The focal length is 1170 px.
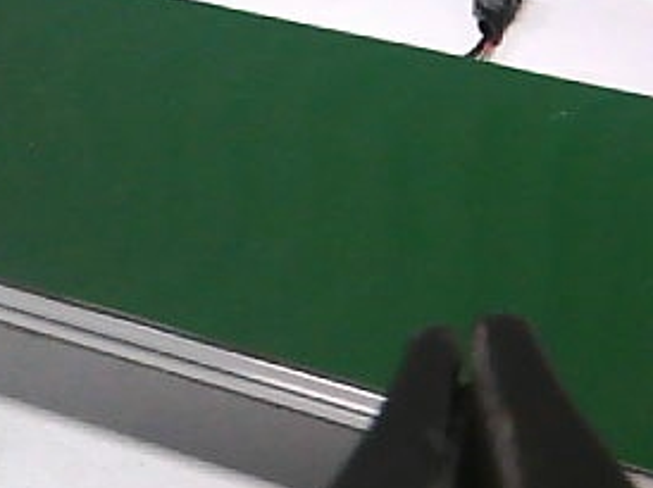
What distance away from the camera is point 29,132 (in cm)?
43.6

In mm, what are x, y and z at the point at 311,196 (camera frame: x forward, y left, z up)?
(399, 5, 16)

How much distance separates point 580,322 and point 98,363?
154 mm

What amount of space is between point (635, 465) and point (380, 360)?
0.079 metres

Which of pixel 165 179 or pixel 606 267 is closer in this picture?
pixel 606 267

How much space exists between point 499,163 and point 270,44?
11.0 centimetres

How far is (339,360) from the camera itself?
35.3 cm

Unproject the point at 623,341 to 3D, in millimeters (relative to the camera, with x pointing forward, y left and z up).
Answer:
(345, -87, -29)

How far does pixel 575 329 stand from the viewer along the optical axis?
351 millimetres

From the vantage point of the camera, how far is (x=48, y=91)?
1.476ft

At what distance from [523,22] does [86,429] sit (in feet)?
0.899

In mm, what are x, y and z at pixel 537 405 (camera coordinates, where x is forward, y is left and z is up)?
(95, -17, -13)

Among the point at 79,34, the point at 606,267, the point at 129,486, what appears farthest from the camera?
the point at 79,34

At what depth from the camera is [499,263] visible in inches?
14.58

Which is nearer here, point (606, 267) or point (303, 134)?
point (606, 267)

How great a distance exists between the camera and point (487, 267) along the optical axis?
36.9 centimetres

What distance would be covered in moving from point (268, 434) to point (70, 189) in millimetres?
109

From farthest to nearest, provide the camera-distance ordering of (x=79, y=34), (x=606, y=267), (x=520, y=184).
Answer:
1. (x=79, y=34)
2. (x=520, y=184)
3. (x=606, y=267)

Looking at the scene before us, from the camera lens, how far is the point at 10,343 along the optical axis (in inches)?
16.15

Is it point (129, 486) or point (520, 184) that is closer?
point (520, 184)

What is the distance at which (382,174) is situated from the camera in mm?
402

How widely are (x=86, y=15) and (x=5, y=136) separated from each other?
71 mm

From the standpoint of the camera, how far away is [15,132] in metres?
0.436
